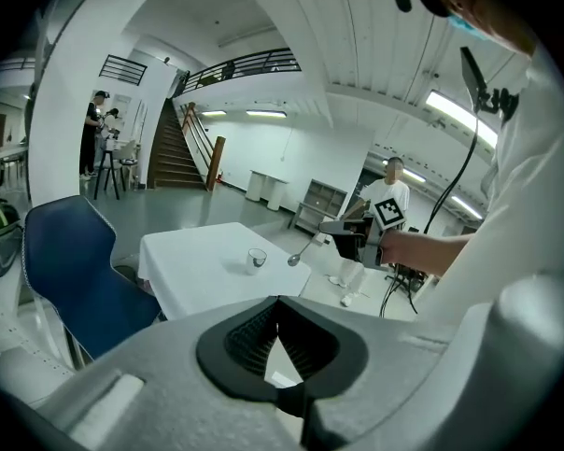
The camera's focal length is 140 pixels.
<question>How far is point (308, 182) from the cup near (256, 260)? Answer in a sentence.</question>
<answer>distance from point (308, 182) to the cup near (256, 260) is roughly 3.15 m</answer>
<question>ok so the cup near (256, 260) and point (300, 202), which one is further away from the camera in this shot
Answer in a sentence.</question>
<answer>Depth comparison of the cup near (256, 260) and point (300, 202): the farther is point (300, 202).</answer>
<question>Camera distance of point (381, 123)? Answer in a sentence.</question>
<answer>In this image, the depth of point (381, 123) is roughly 2.14 m.</answer>
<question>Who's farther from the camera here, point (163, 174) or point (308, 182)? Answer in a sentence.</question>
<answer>Ranking point (163, 174) and point (308, 182) by depth, the farther comes out as point (308, 182).</answer>
